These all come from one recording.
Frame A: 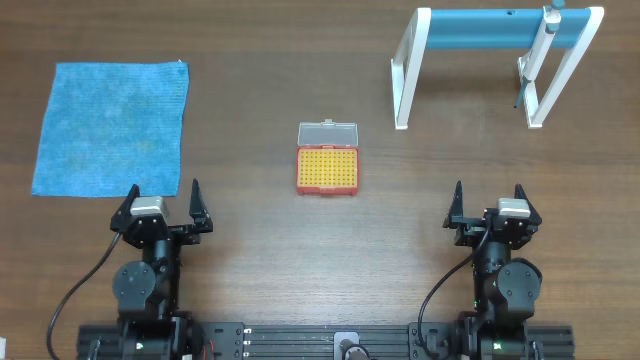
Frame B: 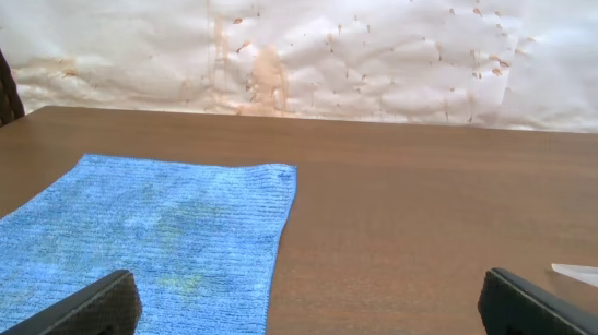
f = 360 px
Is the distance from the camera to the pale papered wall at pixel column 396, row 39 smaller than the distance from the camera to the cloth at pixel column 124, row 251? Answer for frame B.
no
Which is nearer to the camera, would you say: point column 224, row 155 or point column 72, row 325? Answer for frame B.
point column 72, row 325
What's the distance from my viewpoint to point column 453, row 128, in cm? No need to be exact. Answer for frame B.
60
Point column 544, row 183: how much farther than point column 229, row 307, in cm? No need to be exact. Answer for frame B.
17
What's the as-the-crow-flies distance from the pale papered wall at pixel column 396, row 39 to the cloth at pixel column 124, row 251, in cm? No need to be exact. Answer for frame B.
48
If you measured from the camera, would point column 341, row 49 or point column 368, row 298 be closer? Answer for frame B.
point column 368, row 298
